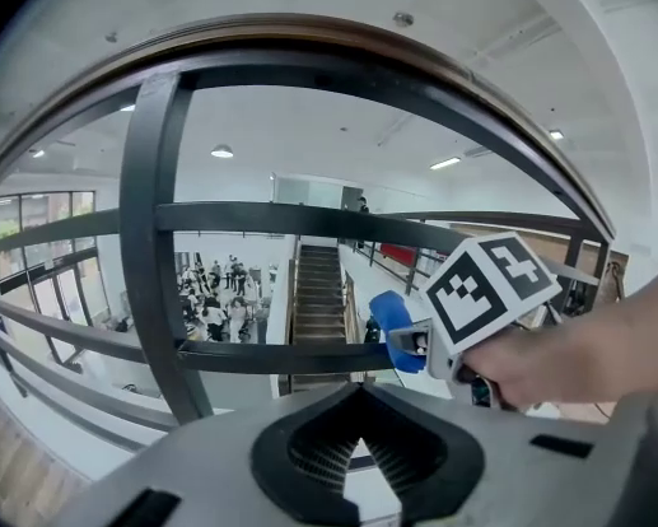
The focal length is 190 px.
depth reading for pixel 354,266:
422 cm.
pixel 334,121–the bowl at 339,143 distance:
Not visible.
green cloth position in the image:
No green cloth in this image.
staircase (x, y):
316,297
